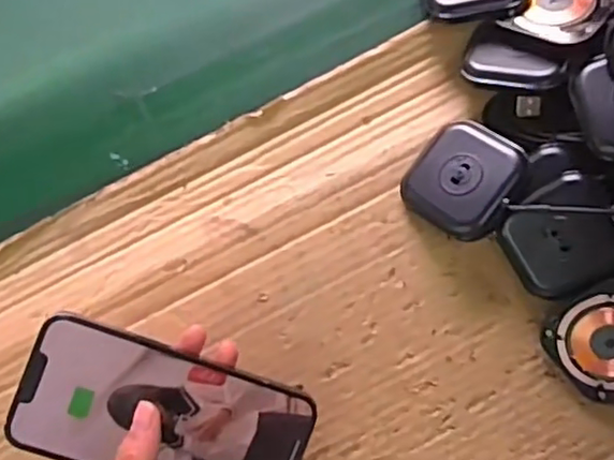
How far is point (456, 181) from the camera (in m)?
0.358
